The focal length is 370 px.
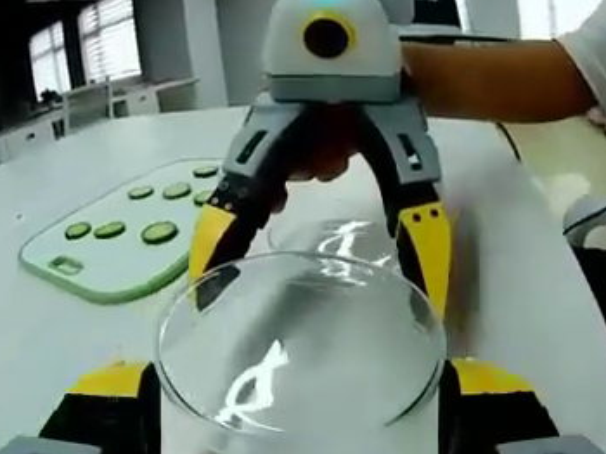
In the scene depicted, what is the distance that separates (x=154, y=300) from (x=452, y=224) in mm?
225

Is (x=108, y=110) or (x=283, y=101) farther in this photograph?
(x=108, y=110)

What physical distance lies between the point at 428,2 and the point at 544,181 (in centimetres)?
188.3

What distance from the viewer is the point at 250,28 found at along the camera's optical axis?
4598 millimetres

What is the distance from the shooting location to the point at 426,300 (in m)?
0.131

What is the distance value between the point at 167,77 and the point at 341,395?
15.395ft

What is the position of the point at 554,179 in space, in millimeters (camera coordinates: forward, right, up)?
(2170, 1816, 290)

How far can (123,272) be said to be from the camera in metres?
0.243

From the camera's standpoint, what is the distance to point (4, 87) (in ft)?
9.922

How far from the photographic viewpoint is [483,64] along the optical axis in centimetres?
26.8

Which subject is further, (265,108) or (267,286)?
(265,108)

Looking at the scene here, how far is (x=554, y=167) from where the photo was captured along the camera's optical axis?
7.789ft

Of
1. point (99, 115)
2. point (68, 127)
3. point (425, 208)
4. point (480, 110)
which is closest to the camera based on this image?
point (425, 208)

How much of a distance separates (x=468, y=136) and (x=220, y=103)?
4.443 meters

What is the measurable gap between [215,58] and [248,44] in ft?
2.344

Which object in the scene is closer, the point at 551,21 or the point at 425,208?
the point at 425,208

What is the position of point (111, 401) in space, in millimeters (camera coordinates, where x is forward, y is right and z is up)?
(82, -51, -49)

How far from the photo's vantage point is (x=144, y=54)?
13.182ft

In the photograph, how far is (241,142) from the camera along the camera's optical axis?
0.197m

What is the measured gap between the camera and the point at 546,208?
0.272 metres

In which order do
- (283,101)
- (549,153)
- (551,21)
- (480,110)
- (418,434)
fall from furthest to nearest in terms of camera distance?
1. (551,21)
2. (549,153)
3. (480,110)
4. (283,101)
5. (418,434)

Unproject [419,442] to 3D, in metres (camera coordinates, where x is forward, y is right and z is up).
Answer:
(0.122, 0.046, -0.086)

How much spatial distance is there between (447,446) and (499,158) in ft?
1.322
